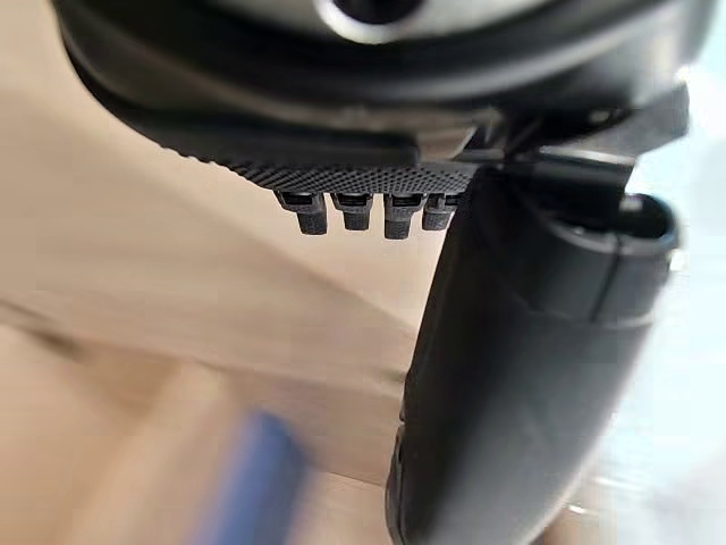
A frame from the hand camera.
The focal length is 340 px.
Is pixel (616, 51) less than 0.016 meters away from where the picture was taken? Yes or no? no
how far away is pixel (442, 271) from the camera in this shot approx. 6.4 centimeters
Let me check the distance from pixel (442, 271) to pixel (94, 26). approx. 5.9 centimeters
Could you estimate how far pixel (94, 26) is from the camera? approx. 4.0 centimeters
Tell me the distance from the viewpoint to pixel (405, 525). approx. 8.1 centimeters
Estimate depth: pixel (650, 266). approx. 4.4 centimeters
